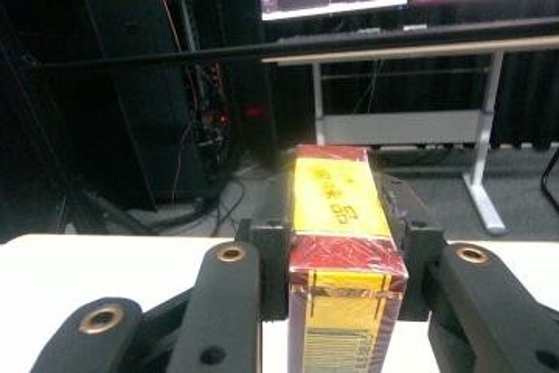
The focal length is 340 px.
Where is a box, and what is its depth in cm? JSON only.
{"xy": [347, 268], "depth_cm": 6.5}
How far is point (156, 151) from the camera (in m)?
1.634
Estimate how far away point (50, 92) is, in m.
1.233
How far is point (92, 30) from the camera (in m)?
1.365
